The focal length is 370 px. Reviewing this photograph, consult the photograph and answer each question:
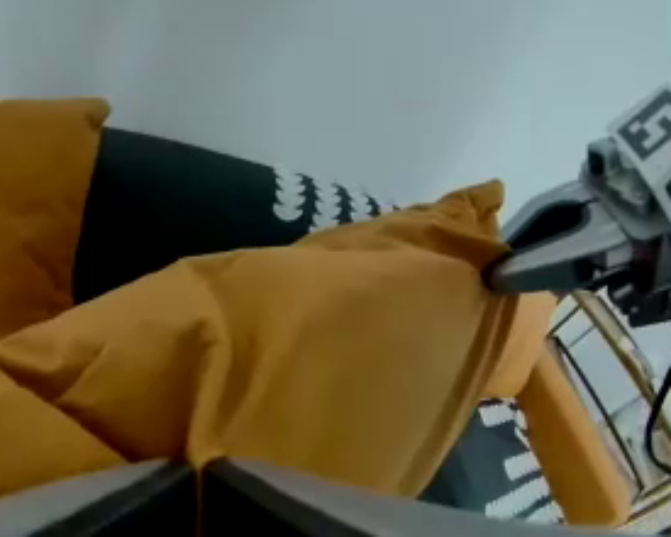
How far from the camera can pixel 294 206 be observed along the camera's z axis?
20.38 inches

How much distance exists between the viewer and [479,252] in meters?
0.289

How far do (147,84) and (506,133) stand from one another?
0.618 meters

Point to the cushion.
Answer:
[247, 347]

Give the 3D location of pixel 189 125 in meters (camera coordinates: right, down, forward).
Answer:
(-0.172, -0.183, 0.420)

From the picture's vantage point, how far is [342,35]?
0.440 meters

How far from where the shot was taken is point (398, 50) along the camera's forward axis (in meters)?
0.488

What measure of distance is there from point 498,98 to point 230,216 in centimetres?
49.8

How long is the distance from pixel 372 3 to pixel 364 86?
0.110 metres

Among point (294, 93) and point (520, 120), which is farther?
point (520, 120)

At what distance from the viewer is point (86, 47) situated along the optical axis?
301 mm

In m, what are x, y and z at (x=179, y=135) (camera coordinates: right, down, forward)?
(-0.186, -0.172, 0.421)

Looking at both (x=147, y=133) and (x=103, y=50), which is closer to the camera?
(x=103, y=50)

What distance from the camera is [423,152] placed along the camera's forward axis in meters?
0.628

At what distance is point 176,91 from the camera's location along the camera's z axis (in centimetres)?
38.6

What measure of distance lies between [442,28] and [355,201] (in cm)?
28.0

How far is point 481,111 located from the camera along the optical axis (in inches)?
24.66

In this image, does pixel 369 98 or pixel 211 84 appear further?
pixel 369 98
